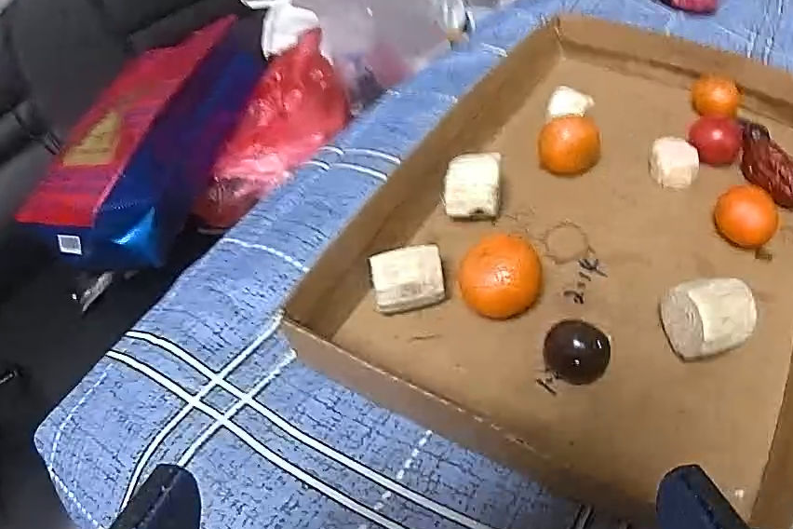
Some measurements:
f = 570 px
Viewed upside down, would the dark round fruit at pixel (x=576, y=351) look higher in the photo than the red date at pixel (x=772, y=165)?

Yes.

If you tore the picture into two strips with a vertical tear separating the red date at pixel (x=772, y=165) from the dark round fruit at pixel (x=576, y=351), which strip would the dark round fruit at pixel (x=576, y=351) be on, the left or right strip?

Left.

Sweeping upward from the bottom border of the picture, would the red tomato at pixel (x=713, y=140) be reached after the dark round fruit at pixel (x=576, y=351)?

Yes.

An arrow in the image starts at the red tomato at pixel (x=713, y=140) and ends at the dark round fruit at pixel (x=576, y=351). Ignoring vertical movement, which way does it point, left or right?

Left.

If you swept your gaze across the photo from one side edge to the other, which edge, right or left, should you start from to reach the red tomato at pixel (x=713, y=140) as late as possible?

Left.

